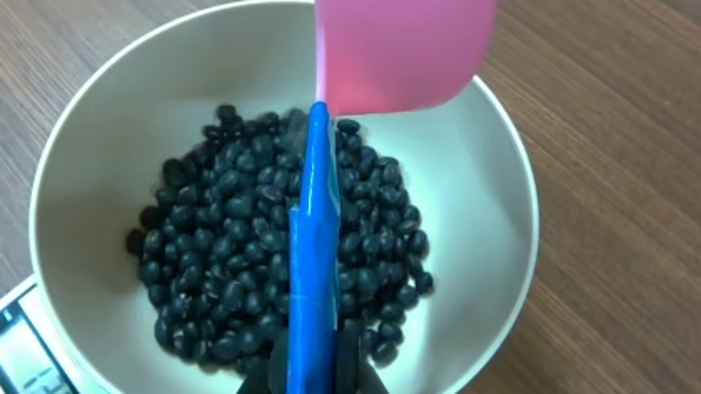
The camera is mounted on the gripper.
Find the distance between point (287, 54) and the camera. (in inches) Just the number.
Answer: 9.3
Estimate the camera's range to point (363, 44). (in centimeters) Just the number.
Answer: 11.0
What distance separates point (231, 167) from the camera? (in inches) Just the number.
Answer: 9.0
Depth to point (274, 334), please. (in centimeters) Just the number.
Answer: 20.2
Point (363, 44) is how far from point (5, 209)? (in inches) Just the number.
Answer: 9.9
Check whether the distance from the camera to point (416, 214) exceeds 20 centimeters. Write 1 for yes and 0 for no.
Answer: 1
